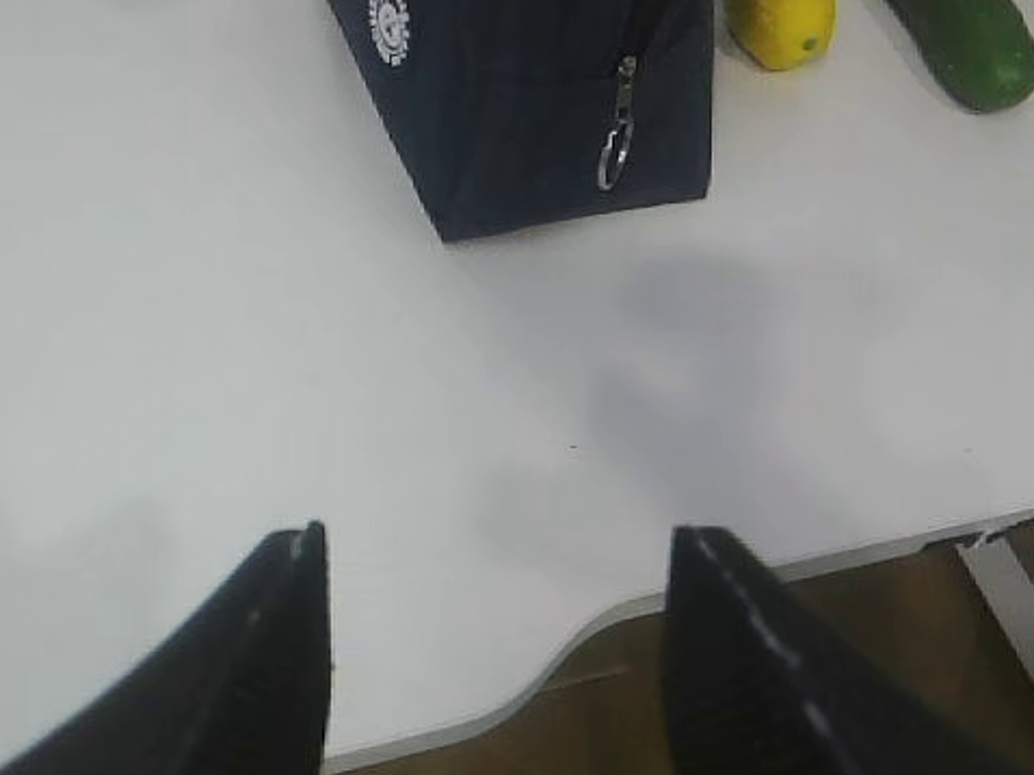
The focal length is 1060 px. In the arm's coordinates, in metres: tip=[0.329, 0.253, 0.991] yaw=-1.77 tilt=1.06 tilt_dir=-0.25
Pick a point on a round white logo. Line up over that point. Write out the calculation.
Round white logo: pixel (388, 18)
Going straight down, the gripper lands: below the picture
Error right in the picture ≈ -0.026 m
Error up in the picture ≈ 0.292 m
Picture right, in the arm's axes = (cos(yaw), sin(yaw)) = (cos(-1.77), sin(-1.77)) = (-0.198, -0.980)
Picture up, in the arm's axes = (-sin(yaw), cos(yaw)) = (0.980, -0.198)
Move = error right × picture right + error up × picture up = -0.026 × (-0.198, -0.980) + 0.292 × (0.980, -0.198) = (0.291, -0.032) m
Goal = tip + move = (0.329, 0.253) + (0.291, -0.032) = (0.620, 0.221) m
Length of the move = √(0.291² + (-0.032)²) = 0.293 m
Lined up already (within 0.02 m)? 0.293 ≥ 0.02, so no
